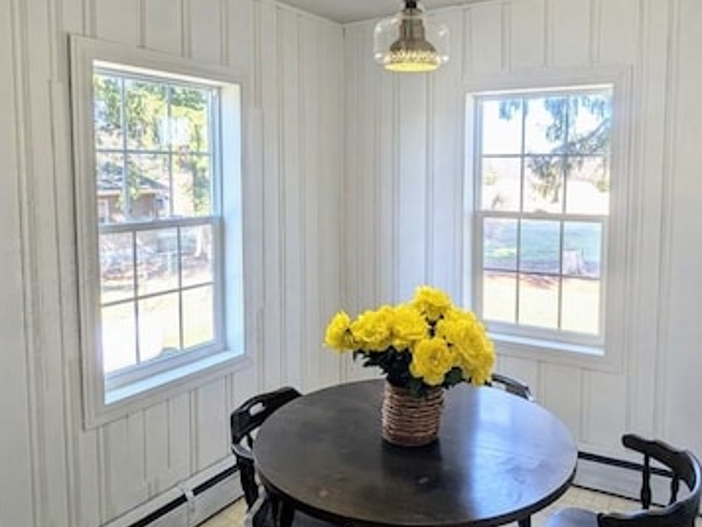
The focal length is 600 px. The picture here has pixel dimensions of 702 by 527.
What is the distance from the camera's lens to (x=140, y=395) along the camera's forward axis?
9.15ft

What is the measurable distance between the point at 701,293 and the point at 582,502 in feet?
3.95

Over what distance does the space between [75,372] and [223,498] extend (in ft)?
3.52

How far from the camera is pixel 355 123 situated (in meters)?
3.75

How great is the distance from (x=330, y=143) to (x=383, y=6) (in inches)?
34.1

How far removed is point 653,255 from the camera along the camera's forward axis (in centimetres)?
287

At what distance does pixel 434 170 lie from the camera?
11.4 ft

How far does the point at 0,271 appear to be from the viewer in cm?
229

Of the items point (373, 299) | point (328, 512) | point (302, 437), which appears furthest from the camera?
point (373, 299)

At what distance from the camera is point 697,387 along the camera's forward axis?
2840 mm

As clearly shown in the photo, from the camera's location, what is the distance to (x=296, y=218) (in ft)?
11.6

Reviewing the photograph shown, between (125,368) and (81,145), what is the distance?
101 centimetres

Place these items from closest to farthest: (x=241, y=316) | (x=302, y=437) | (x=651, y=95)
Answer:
(x=302, y=437), (x=651, y=95), (x=241, y=316)

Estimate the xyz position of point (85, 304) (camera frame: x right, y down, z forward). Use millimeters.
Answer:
(-1052, 156, 2555)

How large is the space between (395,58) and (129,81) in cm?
137

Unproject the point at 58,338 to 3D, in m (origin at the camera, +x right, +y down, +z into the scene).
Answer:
(-1.12, 0.28, 2.49)

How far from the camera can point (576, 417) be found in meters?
3.21

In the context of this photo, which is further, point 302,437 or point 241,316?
point 241,316

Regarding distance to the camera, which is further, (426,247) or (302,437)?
(426,247)

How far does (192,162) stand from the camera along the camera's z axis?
3063mm

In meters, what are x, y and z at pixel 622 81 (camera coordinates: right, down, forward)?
(1.35, -0.90, 2.83)

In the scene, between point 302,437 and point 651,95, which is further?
point 651,95

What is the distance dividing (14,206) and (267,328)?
1458 mm
